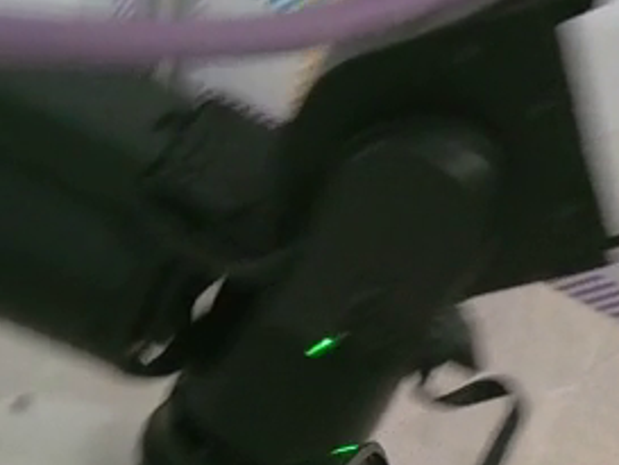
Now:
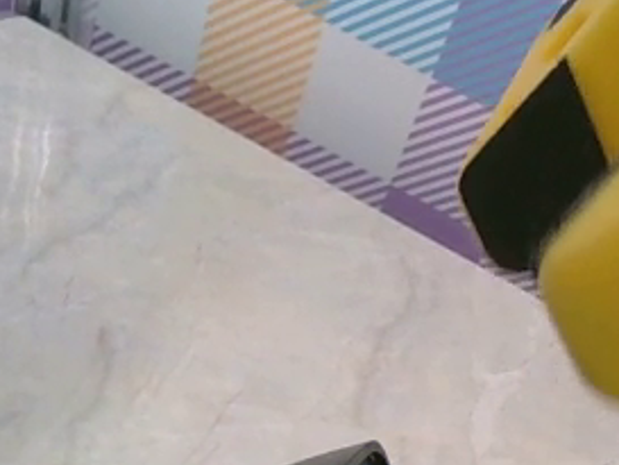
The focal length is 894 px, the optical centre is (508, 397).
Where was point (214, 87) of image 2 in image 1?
hidden
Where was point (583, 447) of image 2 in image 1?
out of view
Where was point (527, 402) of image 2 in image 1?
[581, 414]
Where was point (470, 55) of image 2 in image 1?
hidden
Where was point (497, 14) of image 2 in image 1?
hidden
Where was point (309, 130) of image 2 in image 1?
hidden
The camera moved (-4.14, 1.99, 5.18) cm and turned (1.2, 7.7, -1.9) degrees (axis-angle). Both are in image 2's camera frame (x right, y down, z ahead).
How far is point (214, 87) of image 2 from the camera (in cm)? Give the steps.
In image 1: hidden, so can't triangulate
Estimated depth ~ 68.9 cm
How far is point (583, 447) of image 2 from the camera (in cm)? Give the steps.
In image 1: out of view, so can't triangulate
Estimated depth ~ 50.5 cm
